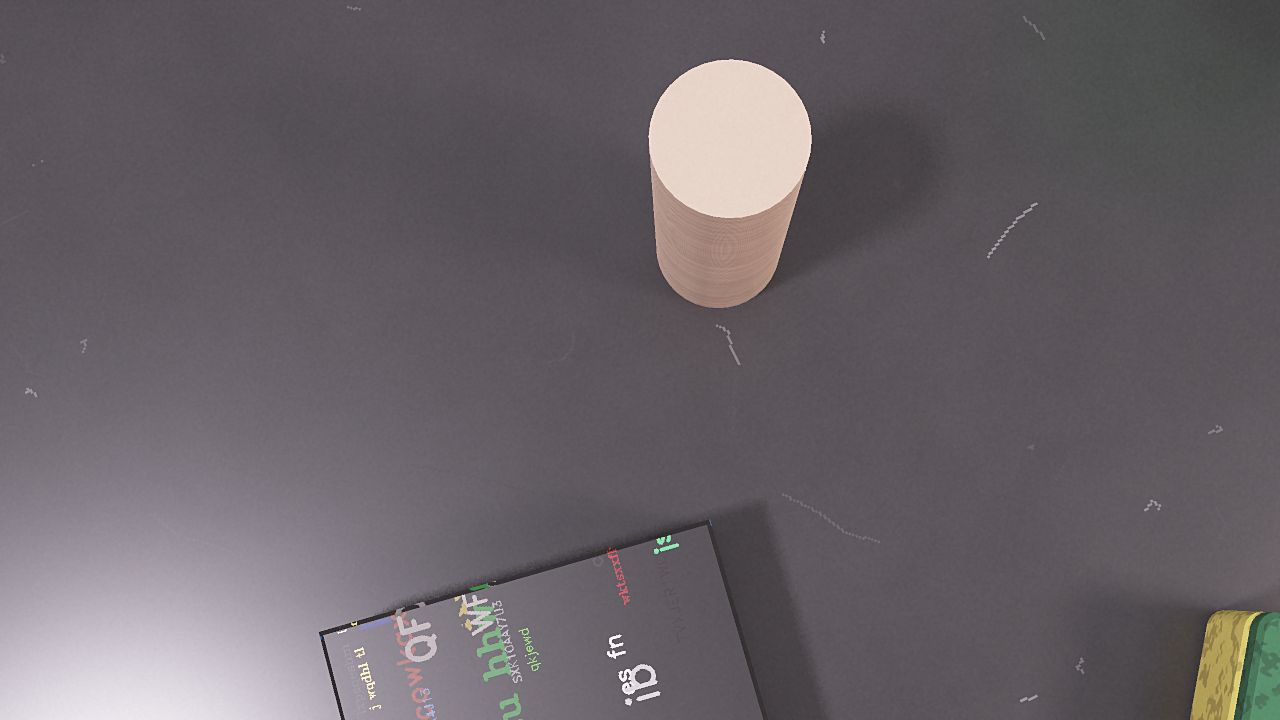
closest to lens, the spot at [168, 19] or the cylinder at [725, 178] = cylinder at [725, 178]
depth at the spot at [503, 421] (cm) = 32.6
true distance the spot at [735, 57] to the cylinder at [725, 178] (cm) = 9.1
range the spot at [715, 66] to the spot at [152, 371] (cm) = 13.8
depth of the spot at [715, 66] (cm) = 25.1
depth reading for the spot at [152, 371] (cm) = 32.9
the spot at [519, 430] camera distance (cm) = 32.5
